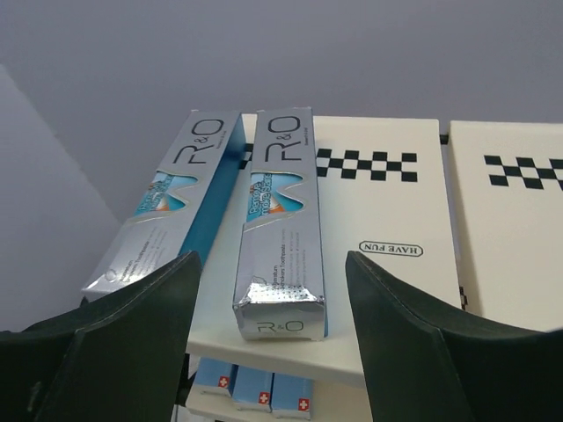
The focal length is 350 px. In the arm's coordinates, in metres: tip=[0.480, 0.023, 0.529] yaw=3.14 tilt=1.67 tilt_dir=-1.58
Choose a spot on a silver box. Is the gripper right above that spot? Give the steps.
Silver box: pixel (278, 299)
Spot straight below the gripper: (276, 296)
Error right in the picture ≈ 0.001 m
Error up in the picture ≈ -0.002 m
Picture right, in the arm's axes = (cos(yaw), sin(yaw)) = (cos(3.14), sin(3.14)) = (-1.000, 0.002)
Picture up, in the arm's axes = (-sin(yaw), cos(yaw)) = (-0.002, -1.000)
Move = error right · picture right + error up · picture up = 0.001 · (-1.000, 0.002) + (-0.002) · (-0.002, -1.000) = (-0.001, 0.002) m
New position = tip + move = (0.480, 0.023) + (-0.001, 0.002) = (0.479, 0.025) m
Distance to move = √((-0.001)² + 0.002²) = 0.002 m
Lined up (within 0.02 m)? 0.002 < 0.02, so yes
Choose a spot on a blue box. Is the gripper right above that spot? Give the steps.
Blue box: pixel (292, 391)
Spot straight below the gripper: (276, 296)
Error right in the picture ≈ -0.008 m (as if seen from straight overhead; perspective puts the point's pixel right of the landing spot)
Error up in the picture ≈ 0.025 m (as if seen from straight overhead; perspective puts the point's pixel below the landing spot)
Picture right, in the arm's axes = (cos(yaw), sin(yaw)) = (cos(3.14), sin(3.14)) = (-1.000, 0.002)
Picture up, in the arm's axes = (-sin(yaw), cos(yaw)) = (-0.002, -1.000)
Move = error right · picture right + error up · picture up = -0.008 · (-1.000, 0.002) + 0.025 · (-0.002, -1.000) = (0.008, -0.025) m
New position = tip + move = (0.480, 0.023) + (0.008, -0.025) = (0.488, -0.002) m
Distance to move = √(0.008² + (-0.025)²) = 0.026 m
Lined up (within 0.02 m)? 0.026 ≥ 0.02, so no
